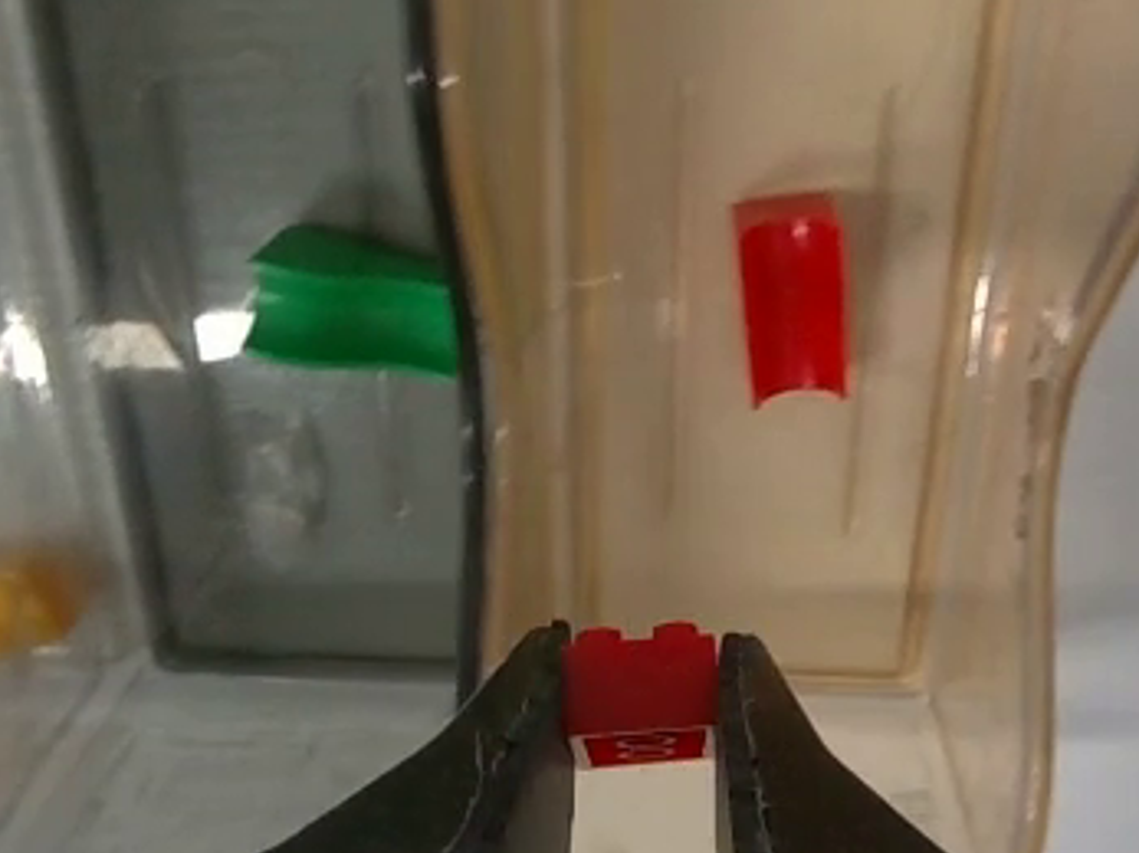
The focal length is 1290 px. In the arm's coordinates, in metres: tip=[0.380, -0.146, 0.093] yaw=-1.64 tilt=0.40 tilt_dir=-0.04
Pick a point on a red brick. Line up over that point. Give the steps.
Red brick: pixel (638, 670)
Where the gripper would land: (646, 662)
Offset right in the image ≈ 0.000 m
Offset up in the image ≈ 0.003 m
Image right, in the arm's axes = (cos(yaw), sin(yaw)) = (cos(-1.64), sin(-1.64)) = (-0.069, -0.998)
Image up, in the arm's axes = (-sin(yaw), cos(yaw)) = (0.998, -0.069)
Move = offset right × image right + offset up × image up = 0.000 × (-0.069, -0.998) + 0.003 × (0.998, -0.069) = (0.003, 0.000) m
Target = tip + move = (0.380, -0.146) + (0.003, 0.000) = (0.383, -0.146) m
Length of the move = √(0.003² + 0.000²) = 0.003 m
Lined up before moving (within 0.02 m)? 0.003 < 0.02, so yes
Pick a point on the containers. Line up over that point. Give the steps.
Containers: pixel (438, 50)
Where the gripper would land: (646, 662)
Offset right in the image ≈ -0.022 m
Offset up in the image ≈ 0.066 m
Image right, in the arm's axes = (cos(yaw), sin(yaw)) = (cos(-1.64), sin(-1.64)) = (-0.069, -0.998)
Image up, in the arm's axes = (-sin(yaw), cos(yaw)) = (0.998, -0.069)
Move = offset right × image right + offset up × image up = -0.022 × (-0.069, -0.998) + 0.066 × (0.998, -0.069) = (0.067, 0.017) m
Target = tip + move = (0.380, -0.146) + (0.067, 0.017) = (0.447, -0.129) m
Length of the move = √(0.067² + 0.017²) = 0.069 m
Lined up before moving (within 0.02 m)? 0.069 ≥ 0.02, so no
